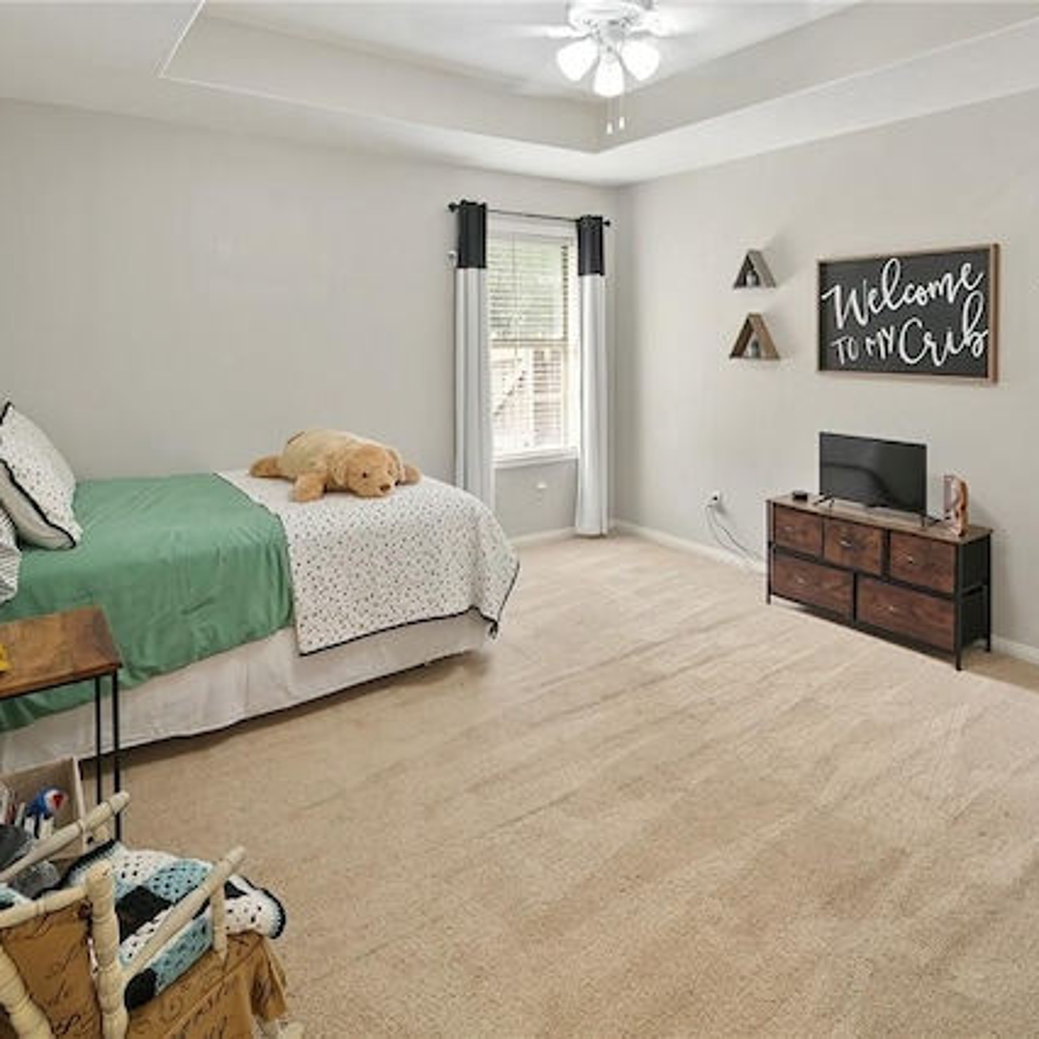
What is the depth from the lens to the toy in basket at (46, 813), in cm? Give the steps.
Opposite edges: (53, 787), (34, 839)
Physical size parallel to the image plane ≈ 13.4 cm
Size in pixels = √((53 − 34)² + (839 − 787)²) = 55 px
Focal length ≈ 870 px
Distance = focal length × physical size / size in pixels = 870 × 13.4 / 55 = 212.0 cm
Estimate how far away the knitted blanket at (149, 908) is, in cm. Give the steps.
Opposite edges: (126, 990), (286, 909)
Physical size parallel to the image plane ≈ 30.1 cm
Size in pixels = √((286 − 126)² + (990 − 909)²) = 179 px
Distance = focal length × physical size / size in pixels = 870 × 30.1 / 179 = 146.3 cm
